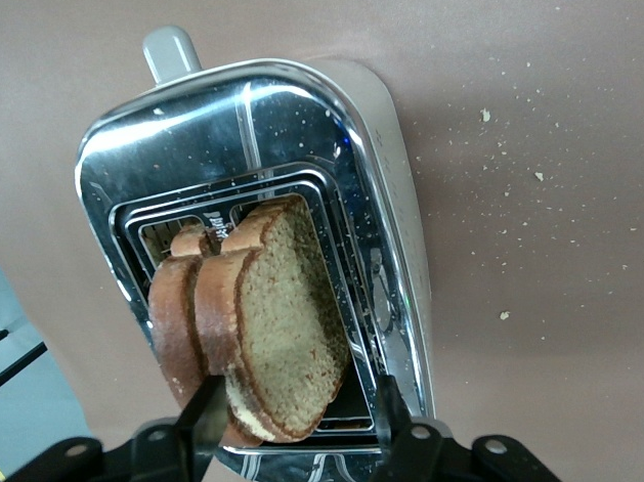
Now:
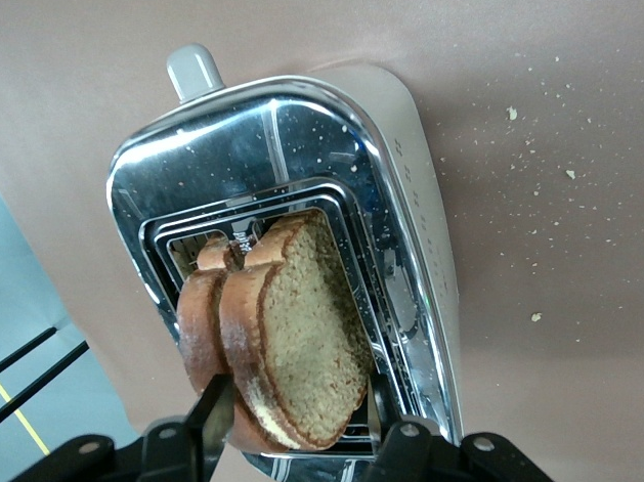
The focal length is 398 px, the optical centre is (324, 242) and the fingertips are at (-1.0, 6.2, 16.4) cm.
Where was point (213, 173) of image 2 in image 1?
[191, 155]
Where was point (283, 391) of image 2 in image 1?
[259, 379]
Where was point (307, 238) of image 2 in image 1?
[286, 226]
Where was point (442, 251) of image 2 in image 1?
[418, 246]
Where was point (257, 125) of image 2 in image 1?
[239, 107]
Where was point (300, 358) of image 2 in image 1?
[276, 347]
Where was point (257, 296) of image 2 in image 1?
[235, 280]
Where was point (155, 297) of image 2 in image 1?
[123, 287]
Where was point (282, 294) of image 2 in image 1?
[259, 280]
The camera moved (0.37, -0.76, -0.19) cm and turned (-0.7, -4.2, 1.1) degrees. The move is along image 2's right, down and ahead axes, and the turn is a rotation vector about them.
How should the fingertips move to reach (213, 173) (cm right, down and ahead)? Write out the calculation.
Match in image 1: (191, 155)
Lens distortion: small
With the camera's turn undone = (191, 155) rotated by (0.7, 4.2, -1.1) degrees = (221, 154)
Disparity in y = 154 - 173 = -19 px
Pixels from centre = 154 - 242 = -88 px
Depth = (focal length × move down - pixels from centre × move ahead) / disparity = (398 × (-0.76) - (-88) × (-0.19)) / (-19) = (-302.48 - 16.72) / (-19) = -319.2 / (-19) = 16.8 cm
Right of the camera = (x - centre x) × depth / focal length = (213 - 324) × 16.8 / 398 = -4.7 cm
Down from the camera = (y - centre y) × depth / focal length = (173 - 242) × 16.8 / 398 = -2.9 cm
From the fingertips = (right, down, depth) - fingertips = (-4.7, -2.9, 16.8) - (-1.0, 6.2, 16.4) = (-3.7, -9.1, 0.4) cm
Between the fingers? no
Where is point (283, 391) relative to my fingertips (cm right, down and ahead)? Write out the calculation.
Match in image 1: (259, 379)
Lens distortion: small
With the camera's turn undone = (259, 379) rotated by (0.7, 4.2, -1.1) degrees = (291, 373)
Disparity in y = 373 - 391 = -18 px
Pixels from centre = 373 - 242 = 131 px
Depth = (focal length × move down - pixels from centre × move ahead) / disparity = (398 × (-0.76) - 131 × (-0.19)) / (-18) = (-302.48 - (-24.89)) / (-18) = -277.59 / (-18) = 15.4 cm
Right of the camera = (x - centre x) × depth / focal length = (283 - 324) × 15.4 / 398 = -1.6 cm
Down from the camera = (y - centre y) × depth / focal length = (391 - 242) × 15.4 / 398 = 5.8 cm
From the fingertips = (right, down, depth) - fingertips = (-1.6, 5.8, 15.4) - (-1.0, 6.2, 16.4) = (-0.6, -0.4, -1.0) cm
Between the fingers? yes
